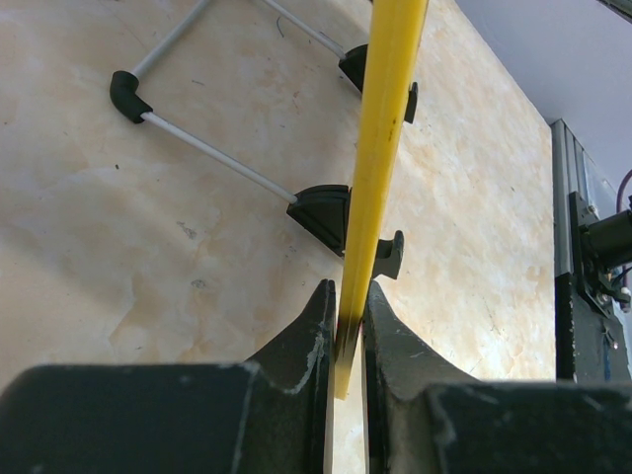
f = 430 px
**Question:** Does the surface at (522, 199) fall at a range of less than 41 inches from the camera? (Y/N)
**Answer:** Y

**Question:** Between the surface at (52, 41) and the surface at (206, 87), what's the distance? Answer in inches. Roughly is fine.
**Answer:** 3 inches

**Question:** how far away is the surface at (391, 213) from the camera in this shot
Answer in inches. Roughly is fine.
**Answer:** 12 inches

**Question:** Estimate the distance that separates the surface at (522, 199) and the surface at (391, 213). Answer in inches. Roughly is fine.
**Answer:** 10 inches

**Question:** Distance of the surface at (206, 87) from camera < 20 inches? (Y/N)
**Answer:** Y

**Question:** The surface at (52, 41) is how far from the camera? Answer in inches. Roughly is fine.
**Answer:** 8 inches

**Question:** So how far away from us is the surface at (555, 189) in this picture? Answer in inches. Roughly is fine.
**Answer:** 23 inches

